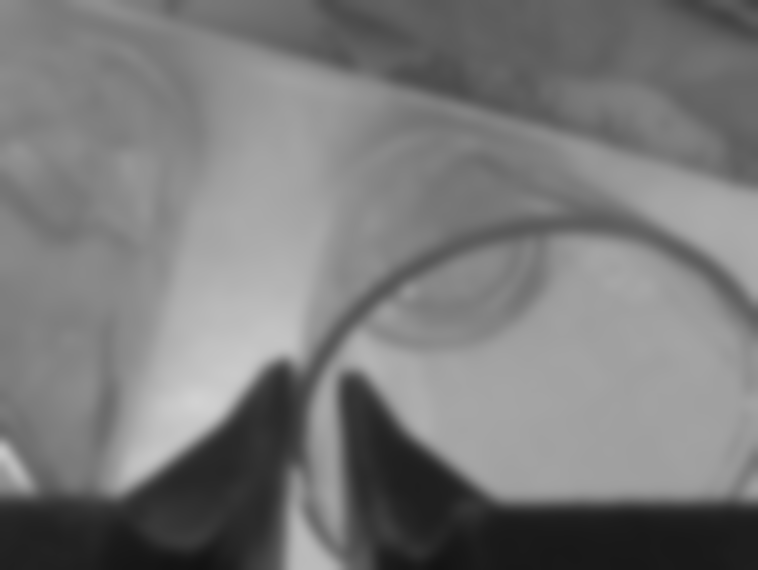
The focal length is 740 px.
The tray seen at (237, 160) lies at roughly 20 cm from the camera.
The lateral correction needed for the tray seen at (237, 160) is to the left.
